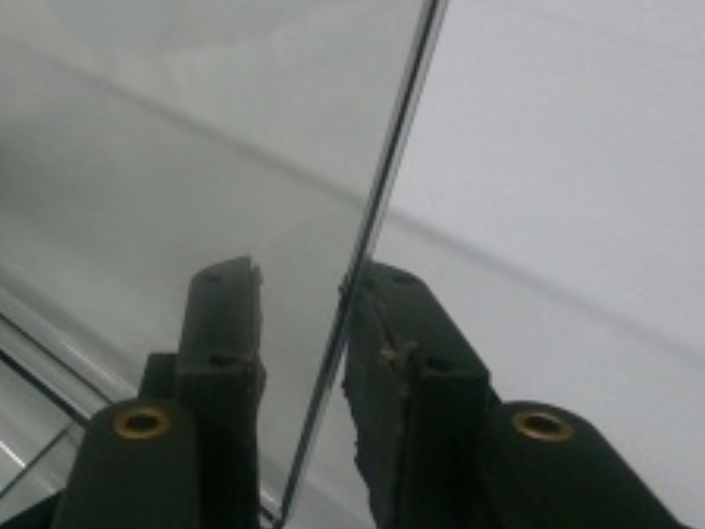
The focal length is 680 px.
The camera sees the surface at (603, 427) at a depth of 19 cm.
Of the surface at (518, 198) and the surface at (687, 89), the shallower in depth is the surface at (518, 198).
The camera is separated from the surface at (502, 467) by 7 cm.
From the camera's viewpoint, the closer of the surface at (480, 342) and the surface at (609, 48) is the surface at (480, 342).
Looking through the camera, the surface at (546, 349) is about 20 cm away.
